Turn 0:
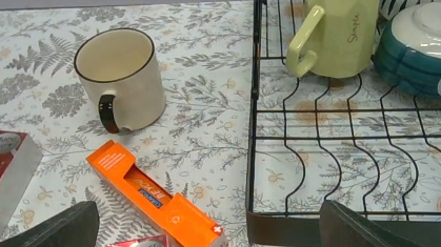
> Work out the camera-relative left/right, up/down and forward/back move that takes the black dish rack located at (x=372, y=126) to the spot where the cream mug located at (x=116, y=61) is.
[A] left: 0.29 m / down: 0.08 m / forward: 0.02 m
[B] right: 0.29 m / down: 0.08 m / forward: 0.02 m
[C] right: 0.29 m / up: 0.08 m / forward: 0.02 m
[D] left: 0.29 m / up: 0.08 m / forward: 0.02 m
[D]
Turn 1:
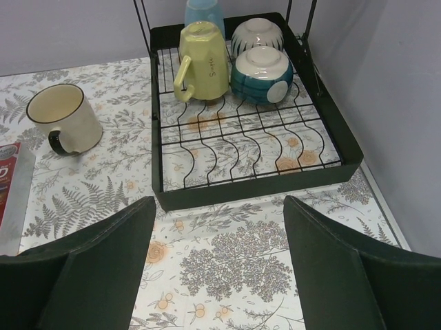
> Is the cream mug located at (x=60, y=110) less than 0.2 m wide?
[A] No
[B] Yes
[B]
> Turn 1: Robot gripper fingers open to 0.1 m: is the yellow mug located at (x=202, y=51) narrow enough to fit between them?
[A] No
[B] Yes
[B]
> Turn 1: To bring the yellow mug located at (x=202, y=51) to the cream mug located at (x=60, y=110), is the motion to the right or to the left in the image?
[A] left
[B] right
[A]
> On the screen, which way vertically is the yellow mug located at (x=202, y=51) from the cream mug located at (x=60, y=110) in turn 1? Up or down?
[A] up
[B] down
[A]
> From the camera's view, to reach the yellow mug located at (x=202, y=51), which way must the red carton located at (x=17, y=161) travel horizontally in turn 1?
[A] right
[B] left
[A]
